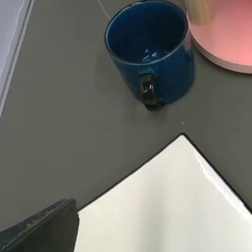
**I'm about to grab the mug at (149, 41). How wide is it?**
3.3 inches

